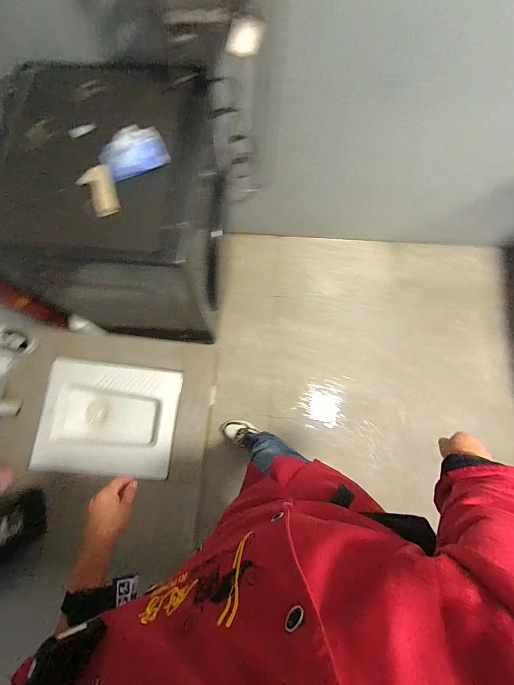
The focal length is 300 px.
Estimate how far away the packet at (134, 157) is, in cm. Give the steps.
Opposite edges: (100, 162), (162, 139)
Real size ≈ 16.1 cm
Size in pixels = √((162 − 100)² + (162 − 139)²) = 66 px
Distance from the camera = focal length × real size ÷ size in pixels = 300 × 16.1 ÷ 66 = 73.2 cm
